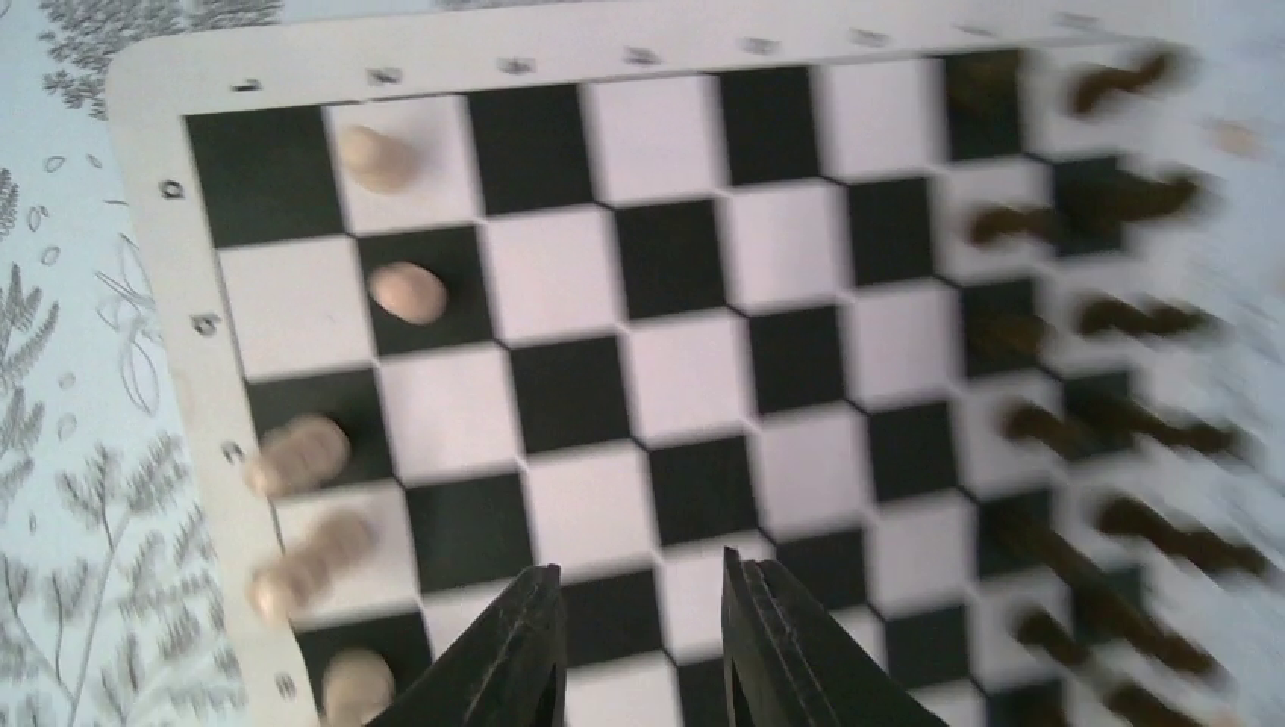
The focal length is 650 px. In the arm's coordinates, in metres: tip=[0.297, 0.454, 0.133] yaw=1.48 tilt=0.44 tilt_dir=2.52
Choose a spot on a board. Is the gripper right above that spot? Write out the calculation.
Board: at (693, 382)
Going straight down, the gripper lands at: (582, 455)
Gap right in the image ≈ 0.035 m
Gap up in the image ≈ 0.021 m
Image right, in the arm's axes = (cos(yaw), sin(yaw)) = (cos(1.48), sin(1.48)) = (0.091, 0.996)
Image up, in the arm's axes = (-sin(yaw), cos(yaw)) = (-0.996, 0.091)
Move = gap right × image right + gap up × image up = 0.035 × (0.091, 0.996) + 0.021 × (-0.996, 0.091) = (-0.018, 0.037) m
Goal = tip + move = (0.297, 0.454) + (-0.018, 0.037) = (0.279, 0.491) m
Length of the move = √((-0.018)² + 0.037²) = 0.041 m
Lined up (within 0.02 m)? 0.041 ≥ 0.02, so no
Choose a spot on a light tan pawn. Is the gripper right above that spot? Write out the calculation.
Light tan pawn: at (287, 583)
Going straight down, the gripper lands at: (582, 455)
Gap right in the image ≈ -0.073 m
Gap up in the image ≈ -0.019 m
Image right, in the arm's axes = (cos(yaw), sin(yaw)) = (cos(1.48), sin(1.48)) = (0.091, 0.996)
Image up, in the arm's axes = (-sin(yaw), cos(yaw)) = (-0.996, 0.091)
Move = gap right × image right + gap up × image up = -0.073 × (0.091, 0.996) + (-0.019) × (-0.996, 0.091) = (0.012, -0.074) m
Goal = tip + move = (0.297, 0.454) + (0.012, -0.074) = (0.309, 0.380) m
Length of the move = √(0.012² + (-0.074)²) = 0.075 m
Lined up (within 0.02 m)? 0.075 ≥ 0.02, so no
